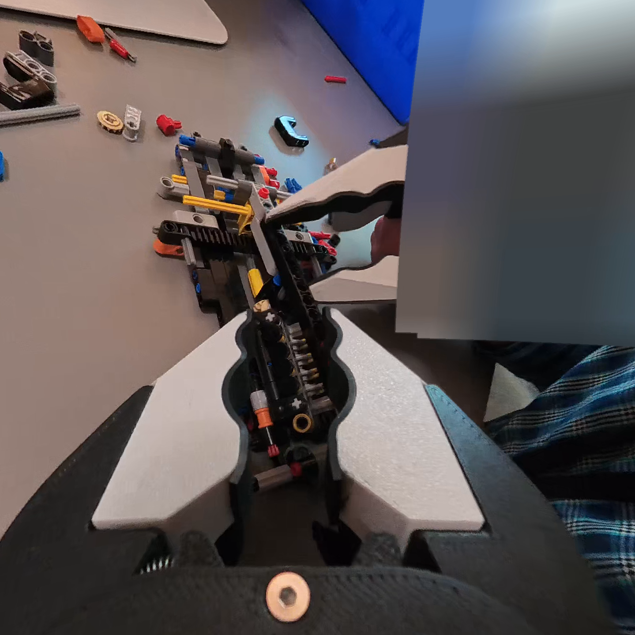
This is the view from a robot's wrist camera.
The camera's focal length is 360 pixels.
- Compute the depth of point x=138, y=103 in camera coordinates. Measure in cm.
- About 22.6 centimetres
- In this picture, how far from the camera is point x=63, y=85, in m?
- About 0.197 metres
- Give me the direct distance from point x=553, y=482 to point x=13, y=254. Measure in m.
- About 0.290 metres
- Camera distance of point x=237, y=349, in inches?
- About 4.2 inches
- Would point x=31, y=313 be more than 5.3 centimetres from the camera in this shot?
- Yes
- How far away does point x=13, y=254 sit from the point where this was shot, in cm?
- About 13.6 centimetres
